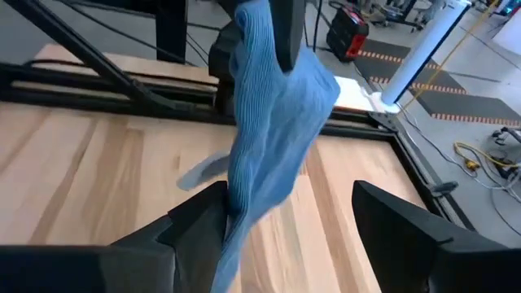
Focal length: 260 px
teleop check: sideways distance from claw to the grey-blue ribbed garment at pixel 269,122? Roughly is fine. Left 9 millimetres.
